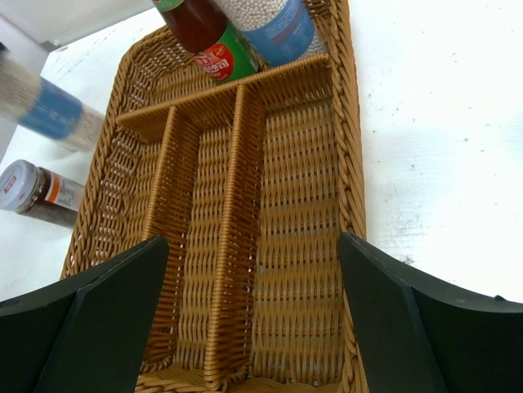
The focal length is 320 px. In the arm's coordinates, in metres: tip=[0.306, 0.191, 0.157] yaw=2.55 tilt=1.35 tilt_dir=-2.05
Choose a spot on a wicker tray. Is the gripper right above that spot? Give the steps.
Wicker tray: pixel (242, 169)
Going straight down, the gripper lands at: (330, 286)
Gap right in the image ~ -0.057 m
Gap up in the image ~ 0.099 m
Image right, in the arm's axes = (cos(yaw), sin(yaw)) = (cos(2.55), sin(2.55)) = (-0.830, 0.558)
Image up, in the arm's axes = (-sin(yaw), cos(yaw)) = (-0.558, -0.830)
Move = gap right * image right + gap up * image up = -0.057 * (-0.830, 0.558) + 0.099 * (-0.558, -0.830) = (-0.008, -0.114) m
Target = tip + move = (0.306, 0.191) + (-0.008, -0.114) = (0.298, 0.077) m
Distance to move = sqrt((-0.008)**2 + (-0.114)**2) = 0.114 m
Lined up (within 0.02 m)? 0.114 >= 0.02, so no
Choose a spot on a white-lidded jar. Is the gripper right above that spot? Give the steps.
White-lidded jar: pixel (35, 192)
Going straight down, the gripper lands at: (330, 286)
Gap right in the image ~ -0.309 m
Gap up in the image ~ 0.120 m
Image right, in the arm's axes = (cos(yaw), sin(yaw)) = (cos(2.55), sin(2.55)) = (-0.830, 0.558)
Image up, in the arm's axes = (-sin(yaw), cos(yaw)) = (-0.558, -0.830)
Move = gap right * image right + gap up * image up = -0.309 * (-0.830, 0.558) + 0.120 * (-0.558, -0.830) = (0.190, -0.272) m
Target = tip + move = (0.306, 0.191) + (0.190, -0.272) = (0.496, -0.081) m
Distance to move = sqrt(0.190**2 + (-0.272)**2) = 0.332 m
Lined up (within 0.02 m)? 0.332 >= 0.02, so no
